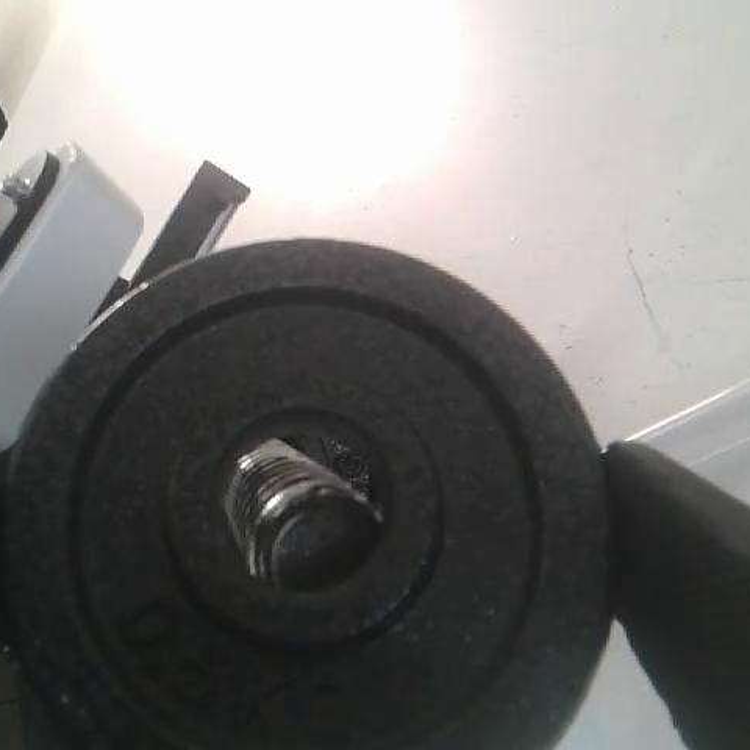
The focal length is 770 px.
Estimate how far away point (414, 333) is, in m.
0.103
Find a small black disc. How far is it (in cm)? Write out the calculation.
Location: (463, 639)
Endpoints: (10, 495), (603, 495)
Size in pixels = 603 - 10 = 593 px
Physical size ~ 7.5 cm
Depth = focal length * physical size / size in pixels = 770 * 7.5 / 593 = 9.7 cm
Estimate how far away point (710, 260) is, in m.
0.273
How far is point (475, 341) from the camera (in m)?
0.102
